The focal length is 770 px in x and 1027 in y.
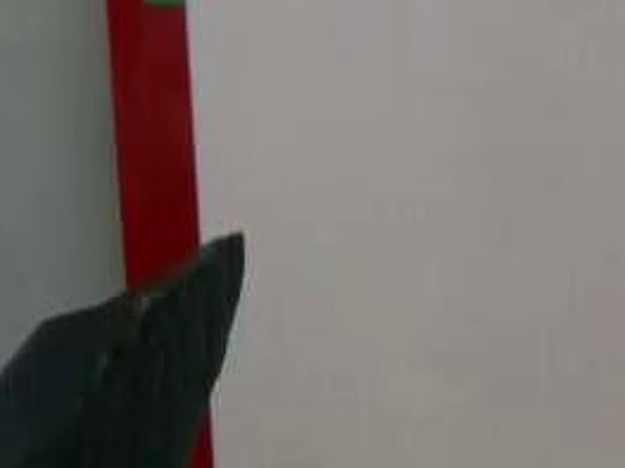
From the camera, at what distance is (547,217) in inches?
15.32

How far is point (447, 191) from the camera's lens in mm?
411

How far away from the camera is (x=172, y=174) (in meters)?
0.647

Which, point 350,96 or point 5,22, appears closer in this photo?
point 350,96

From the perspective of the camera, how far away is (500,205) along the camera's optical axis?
399mm

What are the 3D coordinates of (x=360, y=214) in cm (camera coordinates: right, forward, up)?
(2.8, 43.6, 0.8)

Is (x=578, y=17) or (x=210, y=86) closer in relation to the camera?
(x=578, y=17)

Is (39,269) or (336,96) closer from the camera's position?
(336,96)

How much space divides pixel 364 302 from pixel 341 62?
102 mm

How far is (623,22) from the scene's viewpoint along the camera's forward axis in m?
0.355

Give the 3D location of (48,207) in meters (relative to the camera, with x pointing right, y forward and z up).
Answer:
(-0.235, 0.778, 0.017)

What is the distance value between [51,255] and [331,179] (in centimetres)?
43.1

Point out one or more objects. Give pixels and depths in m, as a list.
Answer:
- wall [547, 307]: 0.398 m

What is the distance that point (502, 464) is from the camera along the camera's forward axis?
16.80 inches

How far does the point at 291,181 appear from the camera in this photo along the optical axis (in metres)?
0.450

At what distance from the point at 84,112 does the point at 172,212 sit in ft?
0.536

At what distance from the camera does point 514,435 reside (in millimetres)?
420

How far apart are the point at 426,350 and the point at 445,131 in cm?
9.5
